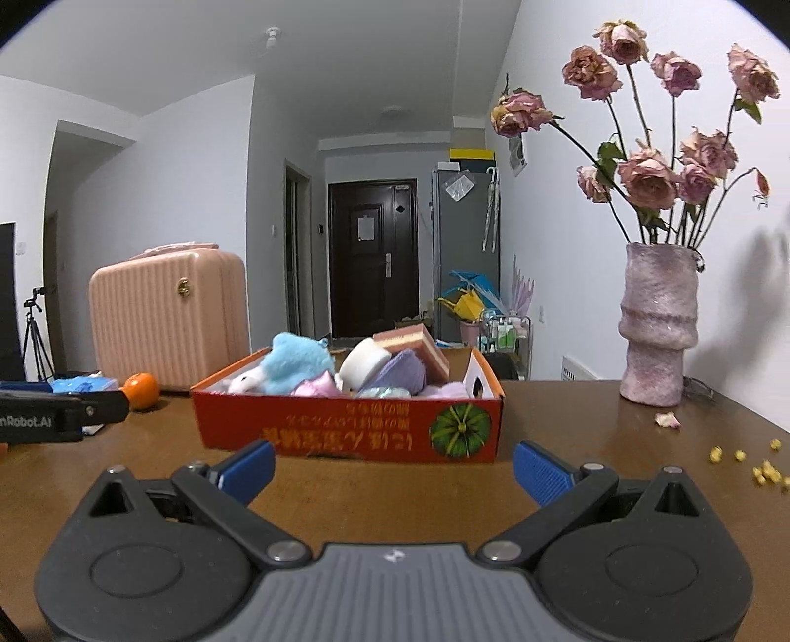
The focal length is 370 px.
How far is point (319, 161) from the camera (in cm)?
418.1
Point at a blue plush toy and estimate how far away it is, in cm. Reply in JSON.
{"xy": [295, 359], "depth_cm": 39.6}
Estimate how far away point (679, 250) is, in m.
0.38
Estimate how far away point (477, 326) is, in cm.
251.8
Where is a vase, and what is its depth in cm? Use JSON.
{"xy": [659, 300], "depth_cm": 41.2}
